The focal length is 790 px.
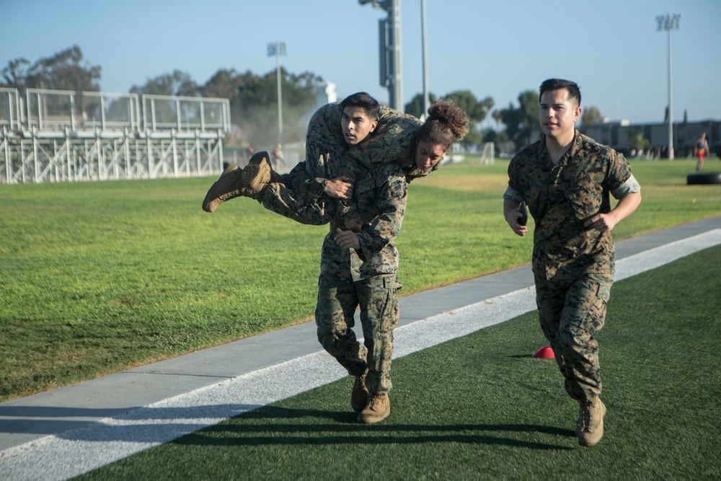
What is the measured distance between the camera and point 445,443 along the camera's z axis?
415cm

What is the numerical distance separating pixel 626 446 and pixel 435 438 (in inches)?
38.7

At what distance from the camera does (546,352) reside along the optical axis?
19.4ft

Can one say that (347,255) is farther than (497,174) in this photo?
No

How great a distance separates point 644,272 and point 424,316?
3818 millimetres

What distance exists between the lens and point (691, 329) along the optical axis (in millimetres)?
6742

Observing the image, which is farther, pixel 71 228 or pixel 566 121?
pixel 71 228

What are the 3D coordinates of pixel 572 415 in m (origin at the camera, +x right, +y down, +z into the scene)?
(1.22, 1.01, 4.55)

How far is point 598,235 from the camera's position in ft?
13.8

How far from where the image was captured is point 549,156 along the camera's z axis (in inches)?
168

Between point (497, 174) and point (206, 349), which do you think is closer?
point (206, 349)

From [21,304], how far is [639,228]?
11709 mm

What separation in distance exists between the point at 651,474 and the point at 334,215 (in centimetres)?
206

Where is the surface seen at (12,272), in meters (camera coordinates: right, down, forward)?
(-4.66, 0.42, 10.56)

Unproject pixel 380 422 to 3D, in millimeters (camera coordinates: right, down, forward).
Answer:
(113, 1037, 4500)

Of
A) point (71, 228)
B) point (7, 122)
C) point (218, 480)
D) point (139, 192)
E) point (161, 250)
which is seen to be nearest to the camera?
point (218, 480)

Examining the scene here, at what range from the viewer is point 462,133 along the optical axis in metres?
4.14

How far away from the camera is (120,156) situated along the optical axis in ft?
136

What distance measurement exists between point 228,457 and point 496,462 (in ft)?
4.41

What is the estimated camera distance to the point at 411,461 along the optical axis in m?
3.93

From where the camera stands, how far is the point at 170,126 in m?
42.7

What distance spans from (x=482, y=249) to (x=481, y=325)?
20.0 feet

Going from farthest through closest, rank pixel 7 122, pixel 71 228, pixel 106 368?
pixel 7 122
pixel 71 228
pixel 106 368
